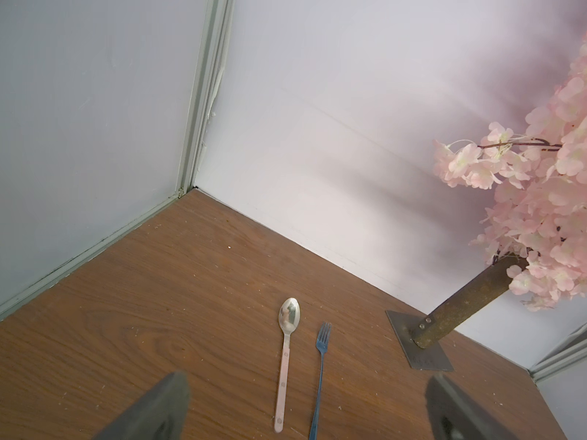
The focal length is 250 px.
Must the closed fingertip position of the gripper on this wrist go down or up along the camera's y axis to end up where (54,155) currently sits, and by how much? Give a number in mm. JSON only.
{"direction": "up", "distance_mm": 133}

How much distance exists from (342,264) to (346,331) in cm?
20.9

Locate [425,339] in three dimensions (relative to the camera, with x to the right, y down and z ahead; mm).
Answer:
(320, 271, 565)

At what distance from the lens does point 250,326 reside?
43.5cm

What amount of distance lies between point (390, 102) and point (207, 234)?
48.5cm

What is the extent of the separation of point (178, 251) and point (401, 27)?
59.2 cm

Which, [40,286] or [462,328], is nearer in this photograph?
[40,286]

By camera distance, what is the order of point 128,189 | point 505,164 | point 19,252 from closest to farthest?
point 505,164, point 19,252, point 128,189

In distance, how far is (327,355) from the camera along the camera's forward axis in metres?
0.456

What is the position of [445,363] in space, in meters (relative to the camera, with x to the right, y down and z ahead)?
(0.384, 0.338, 0.582)

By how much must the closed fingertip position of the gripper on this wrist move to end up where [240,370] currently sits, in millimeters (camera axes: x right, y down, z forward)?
(-85, 161, 280)

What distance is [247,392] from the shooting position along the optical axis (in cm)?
35.2

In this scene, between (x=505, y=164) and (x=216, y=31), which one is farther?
(x=216, y=31)

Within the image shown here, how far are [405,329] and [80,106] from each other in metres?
0.743

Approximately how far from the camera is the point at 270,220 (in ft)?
2.289

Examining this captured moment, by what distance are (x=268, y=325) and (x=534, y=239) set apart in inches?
18.11

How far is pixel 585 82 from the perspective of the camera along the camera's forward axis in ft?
0.938

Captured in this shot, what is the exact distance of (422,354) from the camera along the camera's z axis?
22.21 inches

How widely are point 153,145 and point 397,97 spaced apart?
1.661 feet

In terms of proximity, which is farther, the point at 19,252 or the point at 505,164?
the point at 19,252

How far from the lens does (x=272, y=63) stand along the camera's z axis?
555 mm

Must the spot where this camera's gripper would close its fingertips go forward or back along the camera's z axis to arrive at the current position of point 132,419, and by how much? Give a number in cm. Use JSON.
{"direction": "back", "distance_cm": 2.5}

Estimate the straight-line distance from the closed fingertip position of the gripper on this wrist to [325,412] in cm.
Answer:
36.9

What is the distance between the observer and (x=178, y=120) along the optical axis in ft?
1.820

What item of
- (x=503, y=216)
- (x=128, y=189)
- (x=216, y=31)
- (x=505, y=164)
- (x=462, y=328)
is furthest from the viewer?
(x=462, y=328)

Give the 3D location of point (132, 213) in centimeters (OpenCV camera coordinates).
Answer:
(-32.9, -0.9, 52.7)

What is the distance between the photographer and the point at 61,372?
0.939 feet
